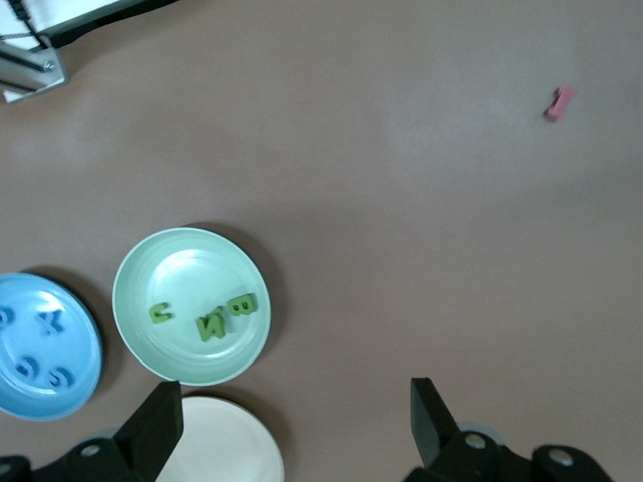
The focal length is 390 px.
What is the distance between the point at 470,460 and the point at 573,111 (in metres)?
0.45

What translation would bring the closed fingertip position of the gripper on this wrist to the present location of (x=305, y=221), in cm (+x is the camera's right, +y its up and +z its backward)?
(-1.0, 8.5, -30.0)

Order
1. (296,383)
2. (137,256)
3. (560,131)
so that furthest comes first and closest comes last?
(296,383)
(137,256)
(560,131)

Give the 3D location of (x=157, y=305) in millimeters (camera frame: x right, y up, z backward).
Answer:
(-209, -79, -486)

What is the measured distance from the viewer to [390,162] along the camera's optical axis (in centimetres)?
44.4

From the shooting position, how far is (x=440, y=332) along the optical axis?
1.546ft

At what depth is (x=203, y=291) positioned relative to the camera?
1.589 ft

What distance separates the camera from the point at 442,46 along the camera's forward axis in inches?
16.52

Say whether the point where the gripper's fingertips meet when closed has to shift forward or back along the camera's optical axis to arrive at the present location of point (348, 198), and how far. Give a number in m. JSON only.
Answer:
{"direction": "forward", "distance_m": 0.291}

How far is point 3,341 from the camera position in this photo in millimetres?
510

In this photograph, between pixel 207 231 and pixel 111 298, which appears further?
pixel 111 298

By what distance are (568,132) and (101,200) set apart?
552mm

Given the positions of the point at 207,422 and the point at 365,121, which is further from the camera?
the point at 207,422

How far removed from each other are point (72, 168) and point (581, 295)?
0.63m

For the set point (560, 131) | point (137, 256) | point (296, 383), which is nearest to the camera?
point (560, 131)

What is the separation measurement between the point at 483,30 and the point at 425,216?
0.682 ft

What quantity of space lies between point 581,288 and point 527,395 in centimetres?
14.5

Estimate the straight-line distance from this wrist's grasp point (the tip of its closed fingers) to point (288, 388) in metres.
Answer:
0.36

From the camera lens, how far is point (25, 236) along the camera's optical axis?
49.8cm

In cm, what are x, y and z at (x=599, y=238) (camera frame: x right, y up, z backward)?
(31.3, 0.5, -43.8)

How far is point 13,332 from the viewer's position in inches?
20.03

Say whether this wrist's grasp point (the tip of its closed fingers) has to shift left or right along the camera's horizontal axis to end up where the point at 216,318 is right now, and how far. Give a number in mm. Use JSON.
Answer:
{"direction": "left", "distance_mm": 120}

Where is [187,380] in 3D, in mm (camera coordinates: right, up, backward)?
(-171, -173, -485)

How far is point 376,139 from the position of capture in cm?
44.2

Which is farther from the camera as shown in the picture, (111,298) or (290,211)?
(111,298)

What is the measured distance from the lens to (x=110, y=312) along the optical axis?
50.5cm

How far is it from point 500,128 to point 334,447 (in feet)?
1.46
